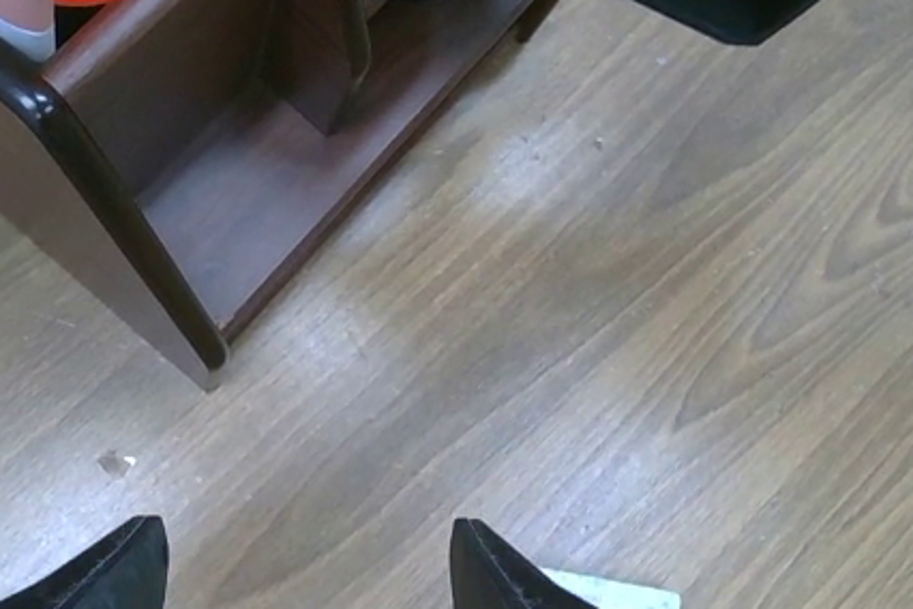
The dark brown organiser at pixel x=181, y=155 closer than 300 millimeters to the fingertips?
Yes.

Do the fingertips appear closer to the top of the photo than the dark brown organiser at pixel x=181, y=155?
No.

